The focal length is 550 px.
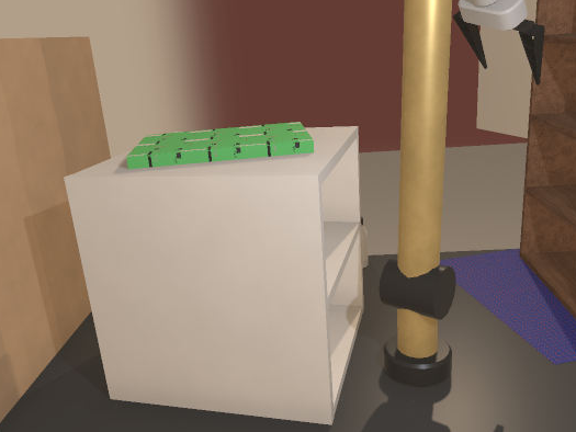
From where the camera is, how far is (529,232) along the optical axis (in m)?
1.097

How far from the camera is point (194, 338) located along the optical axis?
2.277 feet

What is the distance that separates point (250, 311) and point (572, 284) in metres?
0.622

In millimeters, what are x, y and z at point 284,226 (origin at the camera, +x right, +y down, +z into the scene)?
(-4, 12, 613)

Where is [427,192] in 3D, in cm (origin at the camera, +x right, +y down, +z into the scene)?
(17.1, -2.9, 68.2)

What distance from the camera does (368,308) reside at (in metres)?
0.962

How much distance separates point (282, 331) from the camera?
0.658 metres

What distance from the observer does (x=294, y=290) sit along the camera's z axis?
0.635 m

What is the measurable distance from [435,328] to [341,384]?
14.7 cm

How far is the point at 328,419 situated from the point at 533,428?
0.792ft

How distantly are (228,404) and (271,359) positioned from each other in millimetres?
98

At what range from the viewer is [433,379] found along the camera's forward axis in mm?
736

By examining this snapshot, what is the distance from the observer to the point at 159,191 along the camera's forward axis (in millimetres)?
639

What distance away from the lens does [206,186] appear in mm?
622

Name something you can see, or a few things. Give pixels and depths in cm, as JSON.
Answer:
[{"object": "book", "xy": [221, 145], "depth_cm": 70.5}]
